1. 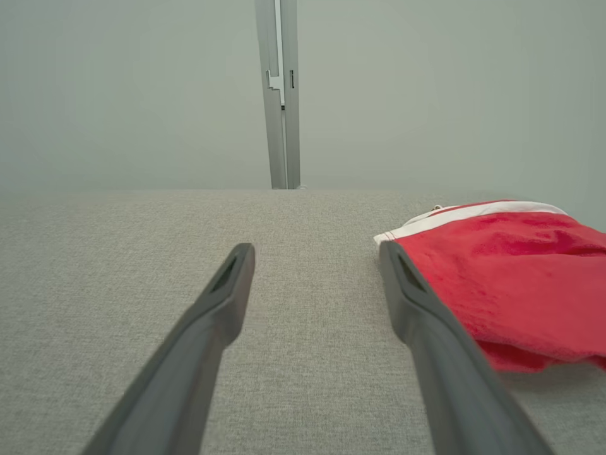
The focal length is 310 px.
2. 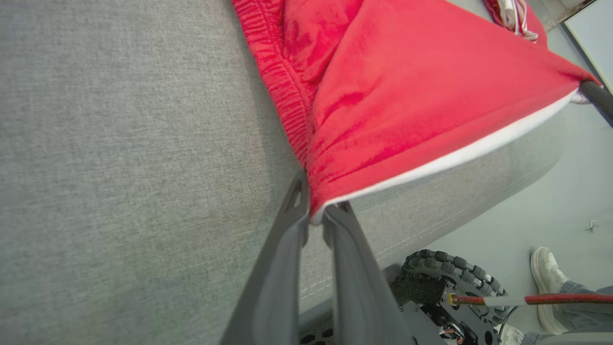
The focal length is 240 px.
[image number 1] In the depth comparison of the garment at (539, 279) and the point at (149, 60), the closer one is the garment at (539, 279).
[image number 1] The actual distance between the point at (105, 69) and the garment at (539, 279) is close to 82.8 cm.
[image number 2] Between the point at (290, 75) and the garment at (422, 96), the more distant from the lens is the garment at (422, 96).
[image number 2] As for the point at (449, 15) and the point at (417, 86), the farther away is the point at (449, 15).
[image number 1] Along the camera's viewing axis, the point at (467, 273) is 20.9 cm out.
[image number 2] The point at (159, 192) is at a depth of 11.1 cm.
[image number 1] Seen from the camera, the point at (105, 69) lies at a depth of 65.7 cm.
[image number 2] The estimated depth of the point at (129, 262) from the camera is 10.2 cm.
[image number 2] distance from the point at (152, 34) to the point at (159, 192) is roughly 8.6 cm
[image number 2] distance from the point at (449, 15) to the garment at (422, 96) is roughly 13.1 cm
